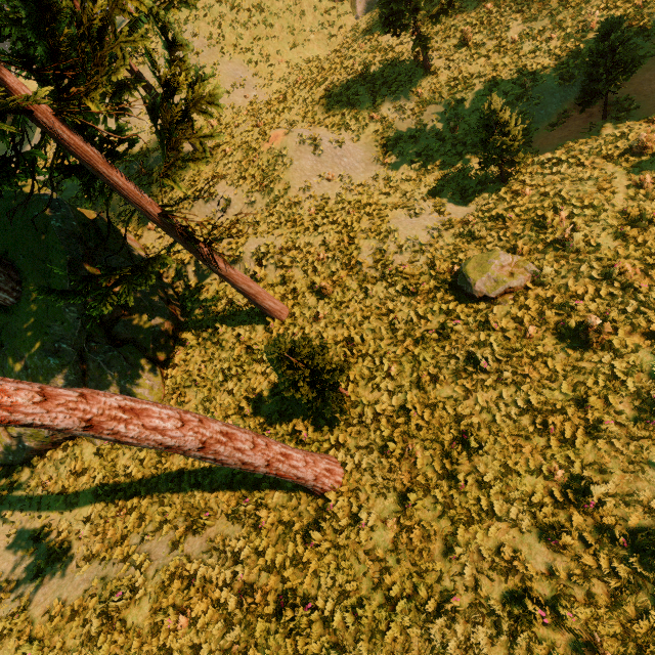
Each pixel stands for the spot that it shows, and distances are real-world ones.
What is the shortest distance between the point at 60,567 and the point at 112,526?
1.58 meters

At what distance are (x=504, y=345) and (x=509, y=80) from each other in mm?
14537

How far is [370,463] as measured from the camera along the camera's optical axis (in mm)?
8602

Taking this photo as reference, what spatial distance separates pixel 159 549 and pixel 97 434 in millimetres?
7028

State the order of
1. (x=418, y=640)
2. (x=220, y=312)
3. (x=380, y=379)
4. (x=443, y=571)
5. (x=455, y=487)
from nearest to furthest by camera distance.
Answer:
(x=418, y=640), (x=443, y=571), (x=455, y=487), (x=380, y=379), (x=220, y=312)

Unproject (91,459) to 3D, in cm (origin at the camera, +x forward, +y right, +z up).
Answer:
(1179, -849, -473)

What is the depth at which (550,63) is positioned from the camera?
50.0 ft

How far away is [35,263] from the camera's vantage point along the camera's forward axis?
449 inches

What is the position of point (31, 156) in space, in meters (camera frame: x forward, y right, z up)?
(7.00, -6.33, 3.66)

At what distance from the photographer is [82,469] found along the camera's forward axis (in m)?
11.6

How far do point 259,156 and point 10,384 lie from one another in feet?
54.9

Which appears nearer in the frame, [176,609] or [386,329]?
[176,609]

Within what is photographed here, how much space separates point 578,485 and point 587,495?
22 cm

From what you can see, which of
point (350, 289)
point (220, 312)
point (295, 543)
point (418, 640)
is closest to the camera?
point (418, 640)

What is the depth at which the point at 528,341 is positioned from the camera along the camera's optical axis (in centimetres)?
891

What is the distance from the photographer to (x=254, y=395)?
11125 millimetres

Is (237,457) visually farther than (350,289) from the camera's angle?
No

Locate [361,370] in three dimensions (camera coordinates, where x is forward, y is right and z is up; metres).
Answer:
(10.39, 1.09, -1.38)

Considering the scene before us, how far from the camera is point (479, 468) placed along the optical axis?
752 centimetres

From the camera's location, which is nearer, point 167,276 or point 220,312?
point 220,312

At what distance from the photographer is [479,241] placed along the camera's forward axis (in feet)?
39.2

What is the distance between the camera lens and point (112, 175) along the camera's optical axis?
7930 mm

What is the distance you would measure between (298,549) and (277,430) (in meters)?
3.37
